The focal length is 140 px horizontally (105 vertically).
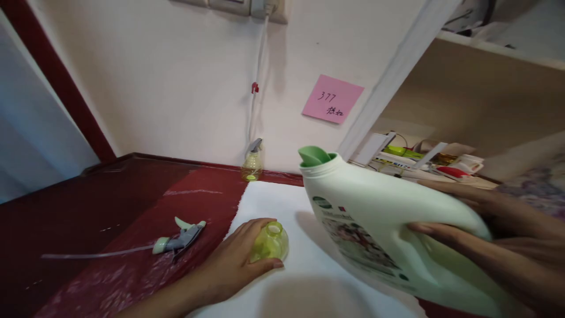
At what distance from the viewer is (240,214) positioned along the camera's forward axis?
35.6 cm

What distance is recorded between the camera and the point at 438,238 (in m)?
0.126

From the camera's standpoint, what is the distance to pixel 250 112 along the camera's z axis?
1.400 feet

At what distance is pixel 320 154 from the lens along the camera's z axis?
0.187 m

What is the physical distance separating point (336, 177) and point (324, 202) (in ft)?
0.167

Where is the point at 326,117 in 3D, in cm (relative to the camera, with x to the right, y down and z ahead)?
(15.4, -17.2, 44.1)

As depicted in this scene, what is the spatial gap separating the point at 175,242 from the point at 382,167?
30.59 inches

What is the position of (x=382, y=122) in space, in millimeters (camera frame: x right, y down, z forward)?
(663, -300, 881)

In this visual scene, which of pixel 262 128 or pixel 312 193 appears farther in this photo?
pixel 262 128

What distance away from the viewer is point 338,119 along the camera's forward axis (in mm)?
445

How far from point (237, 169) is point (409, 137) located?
3.602ft

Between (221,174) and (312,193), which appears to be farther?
(221,174)

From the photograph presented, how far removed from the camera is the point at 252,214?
362 mm

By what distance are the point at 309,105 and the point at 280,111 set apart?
0.089 meters

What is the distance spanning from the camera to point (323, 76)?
0.380 meters

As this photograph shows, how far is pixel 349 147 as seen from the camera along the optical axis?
0.500 m

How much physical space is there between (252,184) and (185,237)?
241 mm

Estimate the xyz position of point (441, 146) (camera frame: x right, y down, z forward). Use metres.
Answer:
(0.670, -0.064, 0.573)

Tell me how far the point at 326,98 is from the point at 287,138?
0.198 metres

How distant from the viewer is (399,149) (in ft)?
3.020
